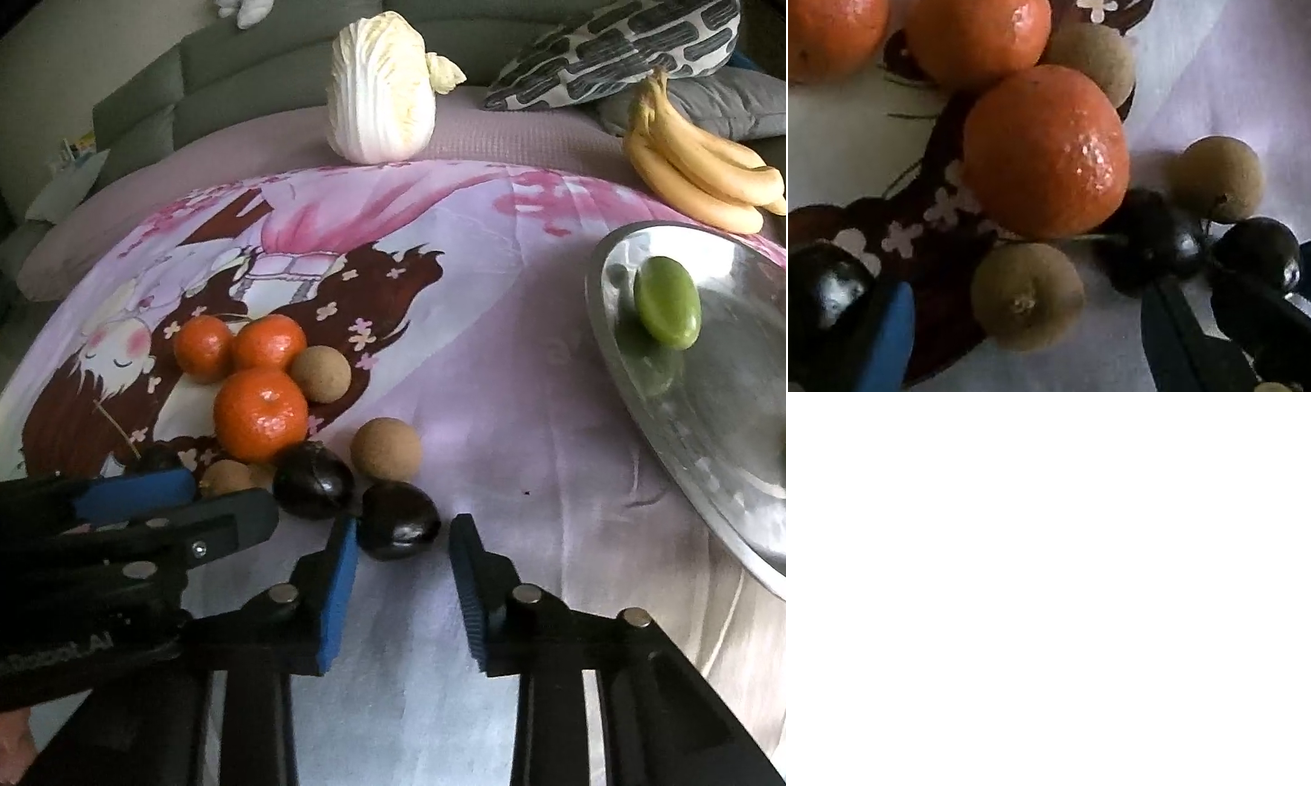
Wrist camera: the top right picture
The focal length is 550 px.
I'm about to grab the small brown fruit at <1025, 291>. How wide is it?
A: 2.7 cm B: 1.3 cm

A

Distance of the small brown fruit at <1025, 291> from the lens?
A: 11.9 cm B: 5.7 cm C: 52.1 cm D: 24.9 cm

A

